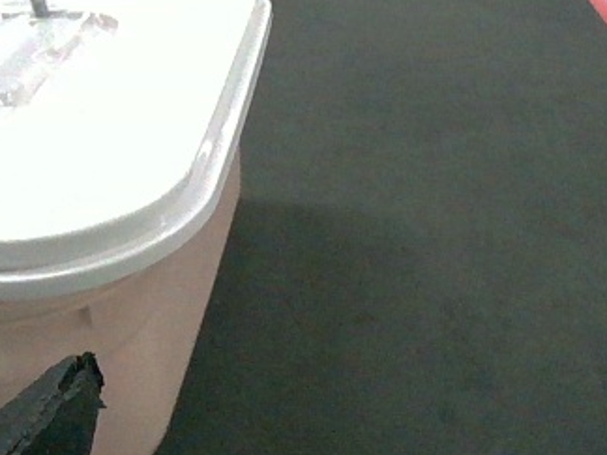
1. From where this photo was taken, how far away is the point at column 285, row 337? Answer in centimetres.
43.6
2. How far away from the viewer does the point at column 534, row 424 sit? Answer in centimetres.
37.8
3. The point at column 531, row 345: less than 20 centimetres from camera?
No
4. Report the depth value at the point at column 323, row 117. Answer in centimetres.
70.1
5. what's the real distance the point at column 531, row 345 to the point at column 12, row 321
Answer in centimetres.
29.3
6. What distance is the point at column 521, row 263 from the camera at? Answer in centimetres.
49.8
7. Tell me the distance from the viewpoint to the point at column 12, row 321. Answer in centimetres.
23.9
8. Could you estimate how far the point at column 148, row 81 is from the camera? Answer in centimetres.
34.6
